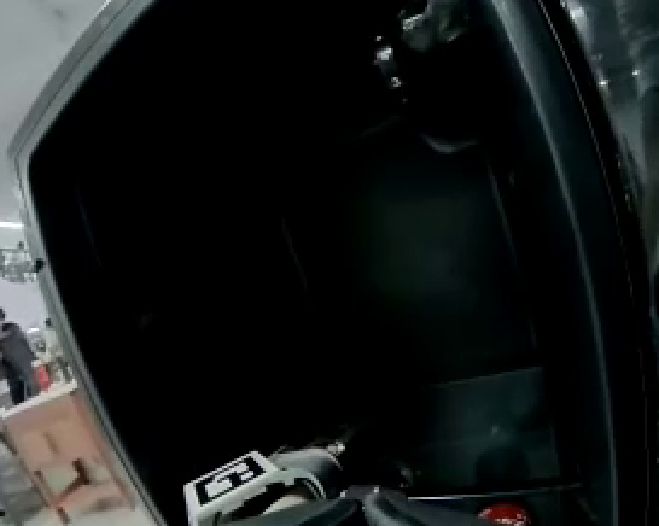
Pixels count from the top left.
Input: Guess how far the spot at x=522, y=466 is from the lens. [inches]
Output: The depth is 13.9 inches.
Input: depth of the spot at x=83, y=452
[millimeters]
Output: Around 1721 millimeters.
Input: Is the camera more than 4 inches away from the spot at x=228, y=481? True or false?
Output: true
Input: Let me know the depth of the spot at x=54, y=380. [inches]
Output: 81.8 inches or so.
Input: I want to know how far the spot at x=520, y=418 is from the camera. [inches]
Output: 14.9 inches from the camera.
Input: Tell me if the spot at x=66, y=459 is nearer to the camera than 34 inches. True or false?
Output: false
